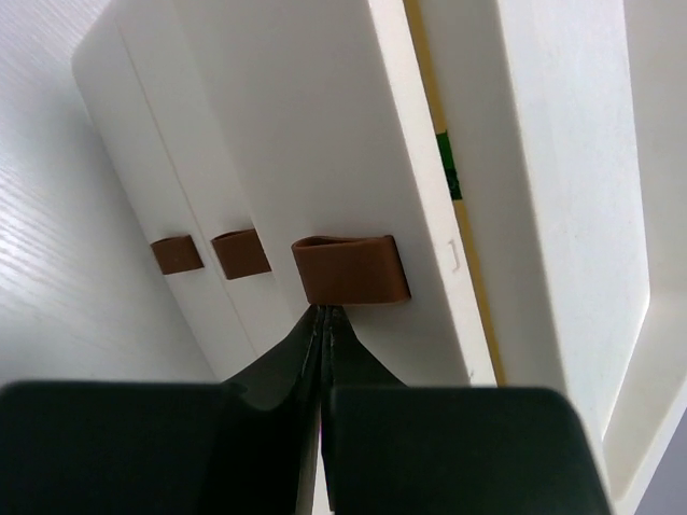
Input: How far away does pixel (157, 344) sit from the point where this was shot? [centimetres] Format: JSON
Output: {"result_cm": 28.2}
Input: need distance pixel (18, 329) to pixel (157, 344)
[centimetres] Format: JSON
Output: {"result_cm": 7.8}
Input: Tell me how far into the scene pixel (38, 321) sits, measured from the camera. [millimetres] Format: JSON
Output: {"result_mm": 234}
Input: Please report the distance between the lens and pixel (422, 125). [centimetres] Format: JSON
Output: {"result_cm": 10.6}
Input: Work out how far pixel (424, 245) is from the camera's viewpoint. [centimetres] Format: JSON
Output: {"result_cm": 11.0}
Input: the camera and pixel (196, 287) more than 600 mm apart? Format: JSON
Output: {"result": false}
